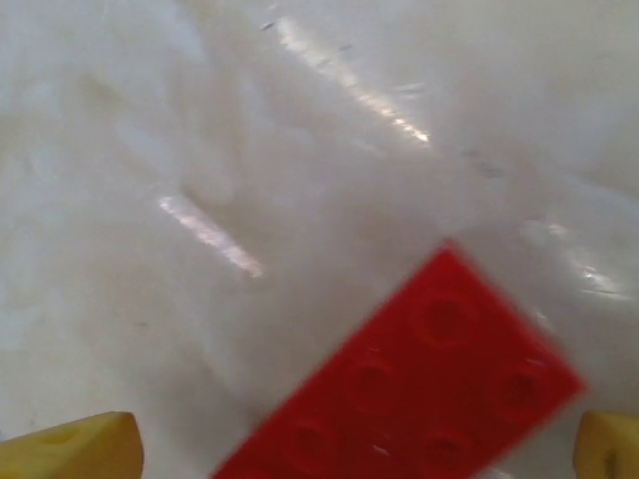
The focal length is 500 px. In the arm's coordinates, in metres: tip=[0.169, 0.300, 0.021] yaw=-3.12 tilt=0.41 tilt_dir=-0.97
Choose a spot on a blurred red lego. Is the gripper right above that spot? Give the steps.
Blurred red lego: pixel (400, 402)
Where the gripper would land: (359, 437)
Gap right in the image ≈ 0.009 m
Gap up in the image ≈ 0.011 m
Image right, in the arm's axes = (cos(yaw), sin(yaw)) = (cos(-3.12), sin(-3.12)) = (-1.000, -0.022)
Image up, in the arm's axes = (-sin(yaw), cos(yaw)) = (0.022, -1.000)
Move = gap right * image right + gap up * image up = 0.009 * (-1.000, -0.022) + 0.011 * (0.022, -1.000) = (-0.009, -0.011) m
New position = tip + move = (0.169, 0.300) + (-0.009, -0.011) = (0.160, 0.289) m
Length of the move = sqrt((-0.009)^2 + (-0.011)^2) = 0.014 m
Lined up (within 0.02 m)? 0.014 < 0.02, so yes
